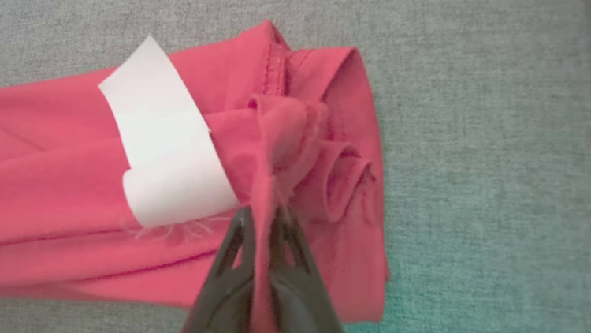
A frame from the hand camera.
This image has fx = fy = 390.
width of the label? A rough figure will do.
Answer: approximately 26 millimetres
